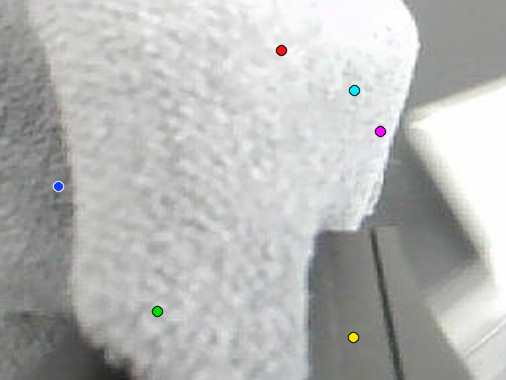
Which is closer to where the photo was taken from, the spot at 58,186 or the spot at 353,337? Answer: spot at 353,337
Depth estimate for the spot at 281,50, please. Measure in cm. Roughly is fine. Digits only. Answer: 10
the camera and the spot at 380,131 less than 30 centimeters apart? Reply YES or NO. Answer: YES
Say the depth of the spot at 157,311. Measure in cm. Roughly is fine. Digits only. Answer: 8
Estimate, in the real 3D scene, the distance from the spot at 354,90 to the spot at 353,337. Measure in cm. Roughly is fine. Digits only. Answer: 3
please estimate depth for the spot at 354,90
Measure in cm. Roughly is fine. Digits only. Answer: 11
